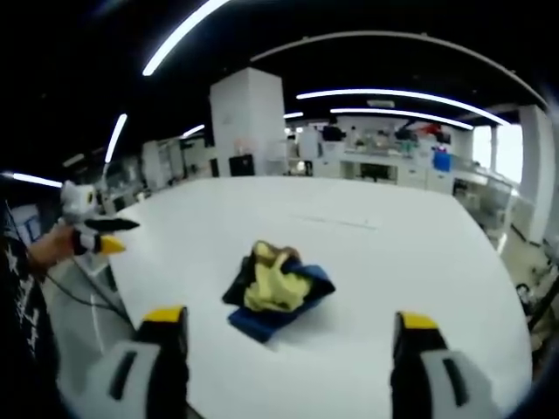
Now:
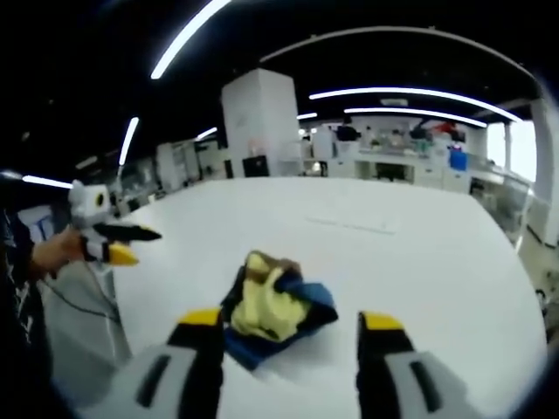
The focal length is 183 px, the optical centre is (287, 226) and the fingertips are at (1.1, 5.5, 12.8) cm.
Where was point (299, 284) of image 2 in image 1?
[301, 266]
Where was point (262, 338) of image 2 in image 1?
[275, 311]
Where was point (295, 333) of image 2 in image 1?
[303, 303]
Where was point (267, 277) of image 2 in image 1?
[274, 261]
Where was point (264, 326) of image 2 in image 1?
[276, 300]
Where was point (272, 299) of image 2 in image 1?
[282, 278]
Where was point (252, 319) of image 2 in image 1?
[266, 295]
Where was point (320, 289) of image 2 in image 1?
[318, 269]
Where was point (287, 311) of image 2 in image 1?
[295, 286]
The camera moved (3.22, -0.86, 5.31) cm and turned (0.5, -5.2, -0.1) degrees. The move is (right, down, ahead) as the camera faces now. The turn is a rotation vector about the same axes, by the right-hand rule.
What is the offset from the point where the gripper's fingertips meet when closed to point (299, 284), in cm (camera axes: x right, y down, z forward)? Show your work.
In image 1: (301, 266)
Lens distortion: small
Without the rotation = (301, 266) rotated by (-0.5, 5.2, 0.1) degrees = (318, 268)
Parallax in x = 318 - 299 = 19 px
Pixels from centre = 318 - 287 = 31 px
Depth = (focal length × move right - pixels from centre × move ahead) / parallax = (183 × 3.22 - 31 × 5.31) / 19 = (589.26 - 164.61) / 19 = 424.65 / 19 = 22.3 cm
Right of the camera ≈ 1.6 cm
Down from the camera ≈ 7.4 cm
From the fingertips = (right, down, depth) - fingertips = (1.6, 7.4, 22.3) - (1.1, 5.5, 12.8) = (0.5, 1.9, 9.5) cm
Between the fingers? no
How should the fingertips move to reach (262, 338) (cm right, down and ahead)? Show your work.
In image 1: (275, 311)
Lens distortion: too large to triangulate
Depth by eye ≈ 20.1 cm
Right of the camera ≈ -3.2 cm
Down from the camera ≈ 14.3 cm
From the fingertips = (right, down, depth) - fingertips = (-3.2, 14.3, 20.1) - (1.1, 5.5, 12.8) = (-4.3, 8.8, 7.3) cm
Between the fingers? no
